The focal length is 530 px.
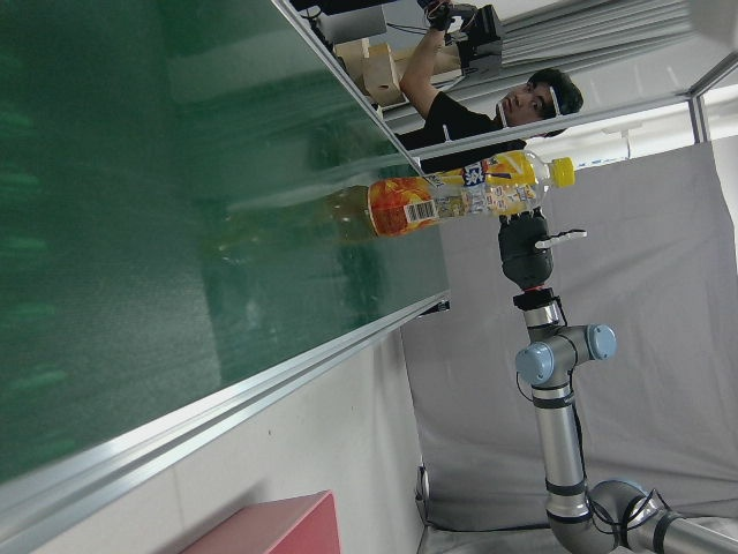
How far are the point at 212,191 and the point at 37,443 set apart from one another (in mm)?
143

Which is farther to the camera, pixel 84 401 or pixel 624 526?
pixel 624 526

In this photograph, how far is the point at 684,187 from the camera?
1.455 metres

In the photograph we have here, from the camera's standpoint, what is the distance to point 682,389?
4.759 ft

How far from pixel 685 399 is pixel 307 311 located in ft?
4.751

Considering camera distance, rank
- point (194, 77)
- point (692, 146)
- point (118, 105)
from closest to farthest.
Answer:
point (118, 105) < point (194, 77) < point (692, 146)

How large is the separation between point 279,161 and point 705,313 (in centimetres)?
146.5

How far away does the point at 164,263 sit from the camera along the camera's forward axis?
213mm

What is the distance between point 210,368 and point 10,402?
95 millimetres

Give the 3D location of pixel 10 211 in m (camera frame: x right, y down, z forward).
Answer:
(-0.102, -0.018, 0.150)

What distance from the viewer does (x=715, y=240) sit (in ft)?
4.716

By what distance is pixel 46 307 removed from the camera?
0.157 metres

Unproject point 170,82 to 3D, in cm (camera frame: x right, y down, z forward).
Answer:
(-9.1, -8.8, 24.0)

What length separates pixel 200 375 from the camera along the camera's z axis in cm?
22.7

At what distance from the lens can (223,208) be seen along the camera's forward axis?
0.880ft

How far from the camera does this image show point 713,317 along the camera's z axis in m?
1.437

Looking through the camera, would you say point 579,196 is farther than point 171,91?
Yes

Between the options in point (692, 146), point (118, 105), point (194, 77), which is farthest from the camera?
point (692, 146)

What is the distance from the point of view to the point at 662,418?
1459 mm

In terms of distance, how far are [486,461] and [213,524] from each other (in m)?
1.174

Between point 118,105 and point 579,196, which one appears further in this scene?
point 579,196

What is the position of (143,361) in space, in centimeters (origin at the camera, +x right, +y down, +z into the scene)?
(-8.3, 3.1, 19.3)

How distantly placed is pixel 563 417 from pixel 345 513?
1.546ft
